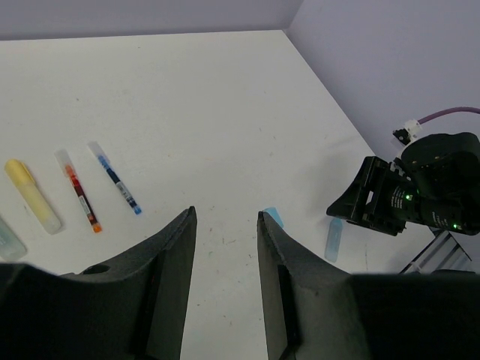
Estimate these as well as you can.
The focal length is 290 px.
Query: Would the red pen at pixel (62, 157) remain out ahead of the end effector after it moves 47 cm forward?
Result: No.
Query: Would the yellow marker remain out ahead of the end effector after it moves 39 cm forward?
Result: No.
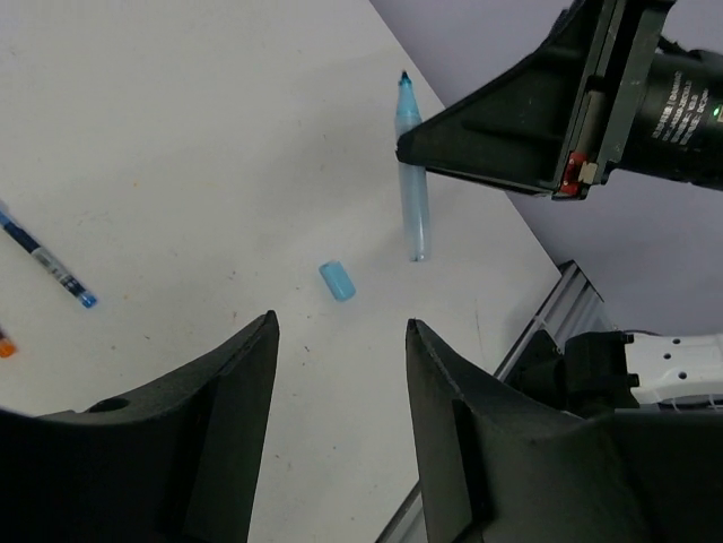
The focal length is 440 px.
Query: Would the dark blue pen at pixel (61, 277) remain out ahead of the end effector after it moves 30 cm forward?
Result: No.
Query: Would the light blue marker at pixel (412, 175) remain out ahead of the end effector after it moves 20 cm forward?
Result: No.
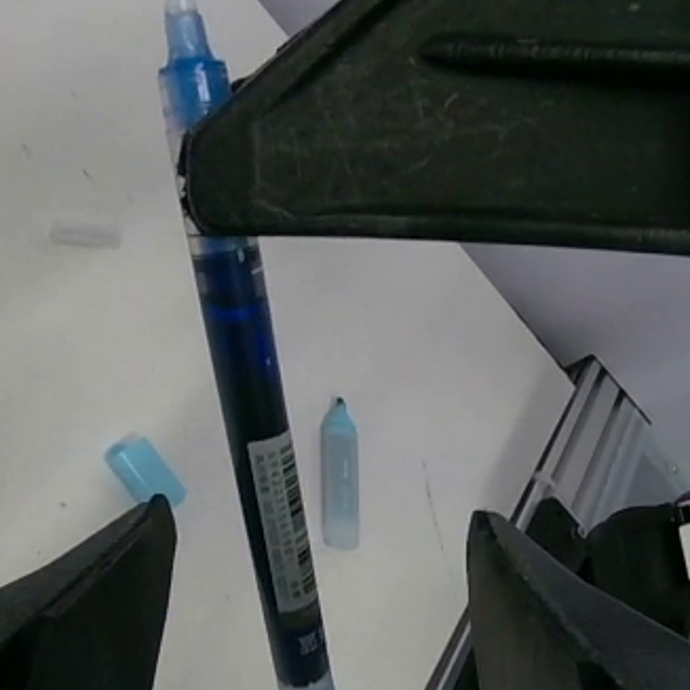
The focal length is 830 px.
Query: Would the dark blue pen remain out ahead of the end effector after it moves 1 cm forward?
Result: Yes.
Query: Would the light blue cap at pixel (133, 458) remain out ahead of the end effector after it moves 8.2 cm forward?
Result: Yes.
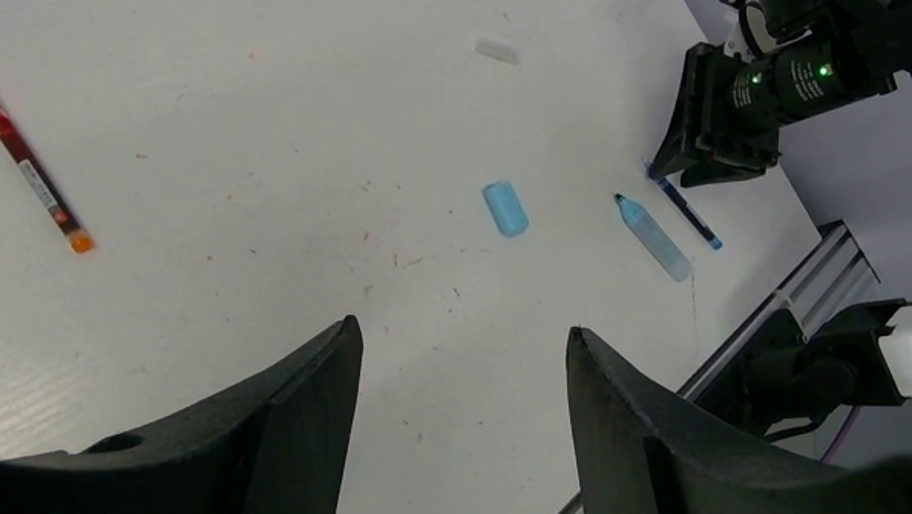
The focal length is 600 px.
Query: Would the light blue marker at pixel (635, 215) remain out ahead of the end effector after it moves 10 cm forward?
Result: Yes.
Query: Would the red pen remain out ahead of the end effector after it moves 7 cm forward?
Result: Yes.
